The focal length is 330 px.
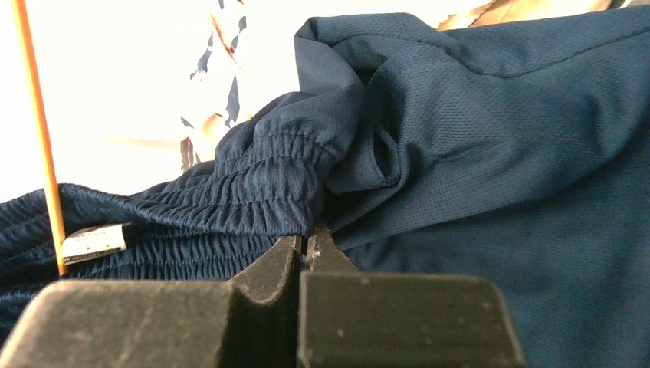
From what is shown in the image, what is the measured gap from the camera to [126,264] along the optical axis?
0.180 metres

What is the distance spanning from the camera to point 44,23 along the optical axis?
0.536 m

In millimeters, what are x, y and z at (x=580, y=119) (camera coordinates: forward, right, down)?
(115, 90, -24)

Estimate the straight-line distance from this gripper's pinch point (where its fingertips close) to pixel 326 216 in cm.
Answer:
2.5

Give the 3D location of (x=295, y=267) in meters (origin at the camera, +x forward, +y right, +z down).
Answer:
(0.090, -0.008, 0.022)

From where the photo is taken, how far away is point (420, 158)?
142 millimetres

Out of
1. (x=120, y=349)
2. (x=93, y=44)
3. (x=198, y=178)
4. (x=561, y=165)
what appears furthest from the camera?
(x=93, y=44)

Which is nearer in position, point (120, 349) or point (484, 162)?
point (120, 349)

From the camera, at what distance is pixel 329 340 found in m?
0.030

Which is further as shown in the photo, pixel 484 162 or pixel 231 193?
pixel 231 193

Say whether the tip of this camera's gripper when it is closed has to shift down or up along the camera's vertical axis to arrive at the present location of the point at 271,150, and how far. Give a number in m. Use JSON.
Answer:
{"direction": "up", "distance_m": 0.033}

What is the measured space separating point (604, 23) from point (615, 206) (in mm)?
69

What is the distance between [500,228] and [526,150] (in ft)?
0.185

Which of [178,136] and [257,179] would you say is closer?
[257,179]

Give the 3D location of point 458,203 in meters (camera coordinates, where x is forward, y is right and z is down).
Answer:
(0.136, 0.055, 0.007)

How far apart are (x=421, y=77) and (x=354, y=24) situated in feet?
0.162

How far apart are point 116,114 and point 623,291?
66.6 cm

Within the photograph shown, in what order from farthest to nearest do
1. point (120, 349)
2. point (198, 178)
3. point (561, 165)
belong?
point (198, 178), point (561, 165), point (120, 349)

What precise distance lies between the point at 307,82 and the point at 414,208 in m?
0.081

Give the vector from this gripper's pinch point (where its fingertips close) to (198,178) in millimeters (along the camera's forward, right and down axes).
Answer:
(32, -61, -23)

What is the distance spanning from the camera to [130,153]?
2.224 feet

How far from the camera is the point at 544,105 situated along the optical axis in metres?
0.117

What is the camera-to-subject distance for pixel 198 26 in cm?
37.1

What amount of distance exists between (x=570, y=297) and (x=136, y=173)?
2.443ft

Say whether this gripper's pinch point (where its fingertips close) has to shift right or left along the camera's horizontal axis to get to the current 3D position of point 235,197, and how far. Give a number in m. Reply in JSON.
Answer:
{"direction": "left", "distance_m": 0.033}

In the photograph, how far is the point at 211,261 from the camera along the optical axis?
173 mm

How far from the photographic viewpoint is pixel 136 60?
54.6cm
